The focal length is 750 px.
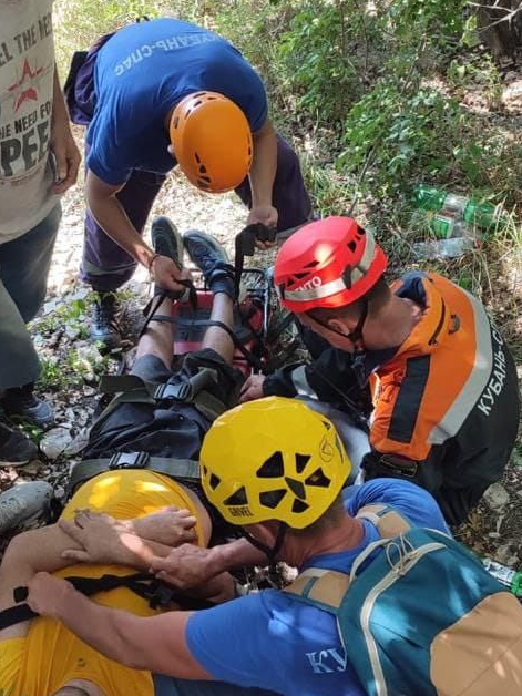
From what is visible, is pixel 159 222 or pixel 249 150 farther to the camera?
pixel 159 222

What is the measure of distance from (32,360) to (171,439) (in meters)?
0.69

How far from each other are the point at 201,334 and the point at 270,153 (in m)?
1.03

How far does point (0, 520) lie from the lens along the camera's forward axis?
3107 millimetres

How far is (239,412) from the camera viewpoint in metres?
2.23

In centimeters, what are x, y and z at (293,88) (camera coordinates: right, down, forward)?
(25, -206, 598)

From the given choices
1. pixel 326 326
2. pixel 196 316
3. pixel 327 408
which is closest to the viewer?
pixel 326 326

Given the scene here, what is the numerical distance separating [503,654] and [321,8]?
16.7 ft

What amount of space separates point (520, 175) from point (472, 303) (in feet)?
6.32

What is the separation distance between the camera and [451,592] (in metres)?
1.86

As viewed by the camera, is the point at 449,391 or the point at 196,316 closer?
the point at 449,391

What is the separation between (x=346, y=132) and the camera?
17.2 feet

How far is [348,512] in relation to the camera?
2.43 meters

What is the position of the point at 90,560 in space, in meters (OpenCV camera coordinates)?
(-0.54, 0.67, 2.37)

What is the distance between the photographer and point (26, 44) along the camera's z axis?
9.05ft

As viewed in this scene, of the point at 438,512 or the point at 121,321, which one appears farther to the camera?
the point at 121,321

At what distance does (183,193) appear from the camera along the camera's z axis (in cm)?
557

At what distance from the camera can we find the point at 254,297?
4.41 meters

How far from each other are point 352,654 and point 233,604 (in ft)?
1.18

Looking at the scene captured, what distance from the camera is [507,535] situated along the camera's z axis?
11.1ft

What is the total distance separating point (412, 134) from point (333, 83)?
1078 millimetres

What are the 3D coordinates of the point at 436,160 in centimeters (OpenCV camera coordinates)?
(113, -121, 489)

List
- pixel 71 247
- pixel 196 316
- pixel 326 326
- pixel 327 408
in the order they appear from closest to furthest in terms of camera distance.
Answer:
1. pixel 326 326
2. pixel 327 408
3. pixel 196 316
4. pixel 71 247
